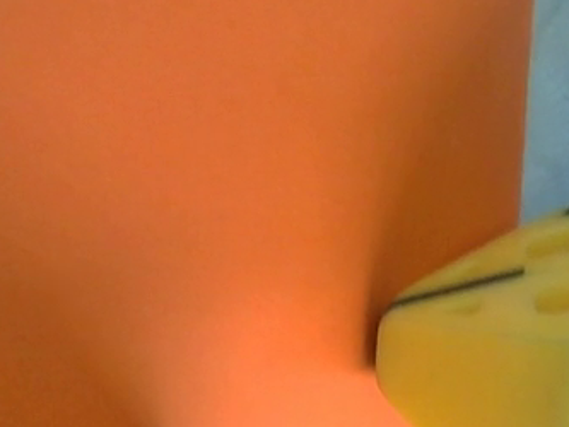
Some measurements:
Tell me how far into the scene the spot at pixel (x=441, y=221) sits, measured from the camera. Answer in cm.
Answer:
11.6 cm.
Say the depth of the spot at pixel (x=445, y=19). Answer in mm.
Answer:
106 mm.
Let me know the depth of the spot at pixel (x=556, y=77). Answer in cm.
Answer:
12.9 cm.
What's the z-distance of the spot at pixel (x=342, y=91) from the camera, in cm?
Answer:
9.6 cm.
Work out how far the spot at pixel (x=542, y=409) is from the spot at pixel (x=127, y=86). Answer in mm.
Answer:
62 mm.
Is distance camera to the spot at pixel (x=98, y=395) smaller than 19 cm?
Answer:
Yes.
